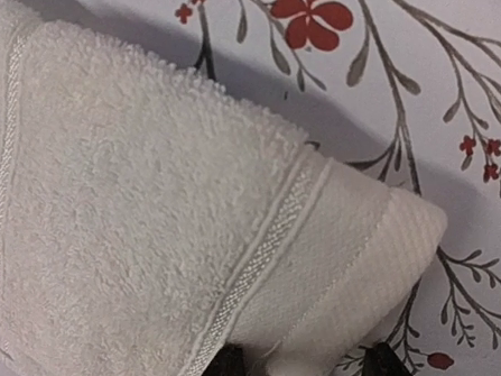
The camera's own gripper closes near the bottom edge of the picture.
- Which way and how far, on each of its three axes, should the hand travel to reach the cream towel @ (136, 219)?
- left 3.8 centimetres / up 4.2 centimetres / forward 0.6 centimetres
